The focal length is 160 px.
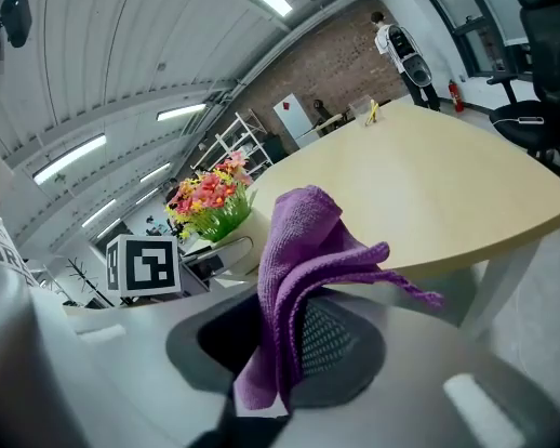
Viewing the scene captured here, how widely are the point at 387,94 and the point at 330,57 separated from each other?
1464 millimetres

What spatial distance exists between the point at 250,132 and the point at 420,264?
14.039ft

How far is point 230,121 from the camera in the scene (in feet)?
14.16

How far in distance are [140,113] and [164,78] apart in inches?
30.55

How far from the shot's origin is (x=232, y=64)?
103.05 inches

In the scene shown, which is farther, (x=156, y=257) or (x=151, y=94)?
(x=151, y=94)

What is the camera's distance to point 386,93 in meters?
2.43

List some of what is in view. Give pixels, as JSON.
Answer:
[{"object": "purple cloth", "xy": [302, 277]}]

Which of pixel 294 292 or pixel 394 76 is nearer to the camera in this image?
pixel 294 292

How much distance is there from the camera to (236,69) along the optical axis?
2.92 meters

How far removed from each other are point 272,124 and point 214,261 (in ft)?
15.05

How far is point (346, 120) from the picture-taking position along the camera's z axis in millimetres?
2788

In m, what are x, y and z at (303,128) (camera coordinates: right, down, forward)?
(0.502, -2.025, 3.095)

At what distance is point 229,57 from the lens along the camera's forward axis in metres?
2.32

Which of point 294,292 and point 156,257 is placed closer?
point 294,292

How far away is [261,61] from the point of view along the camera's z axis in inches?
101.04

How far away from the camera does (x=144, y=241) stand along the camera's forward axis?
152 mm

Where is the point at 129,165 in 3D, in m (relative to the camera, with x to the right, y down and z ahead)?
(-4.209, -1.513, 3.378)
